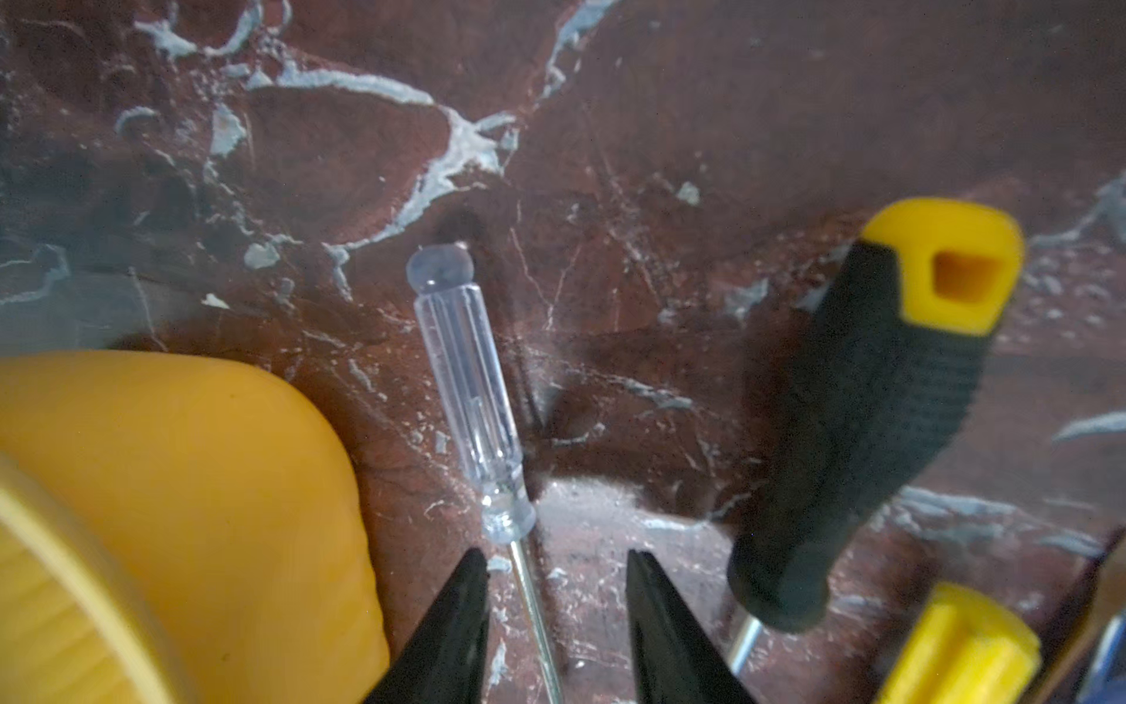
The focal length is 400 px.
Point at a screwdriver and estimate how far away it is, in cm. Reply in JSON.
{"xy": [885, 372], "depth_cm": 6.7}
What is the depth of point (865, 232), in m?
0.070
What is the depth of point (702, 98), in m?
0.082
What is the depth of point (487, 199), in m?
0.098
